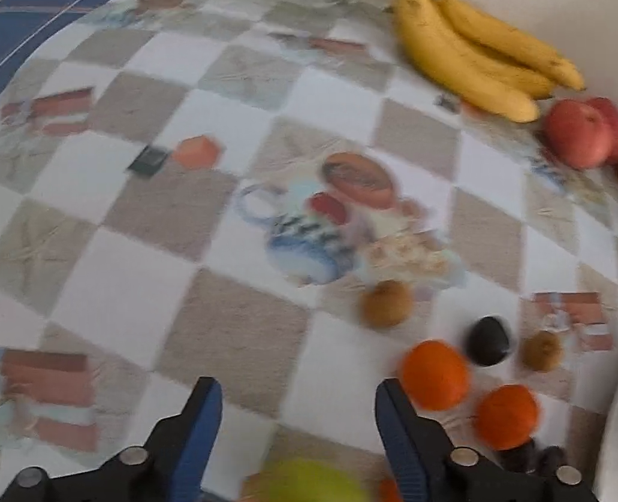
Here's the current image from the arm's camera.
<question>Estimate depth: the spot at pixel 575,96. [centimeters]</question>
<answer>34.7cm</answer>
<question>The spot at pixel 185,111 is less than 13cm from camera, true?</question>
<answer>no</answer>
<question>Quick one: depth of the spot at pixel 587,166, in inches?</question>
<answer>11.1in</answer>
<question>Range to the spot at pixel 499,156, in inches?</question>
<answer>10.7in</answer>
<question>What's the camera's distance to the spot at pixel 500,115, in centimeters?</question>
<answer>29.2cm</answer>
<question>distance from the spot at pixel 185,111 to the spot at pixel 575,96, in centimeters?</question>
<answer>44.8cm</answer>
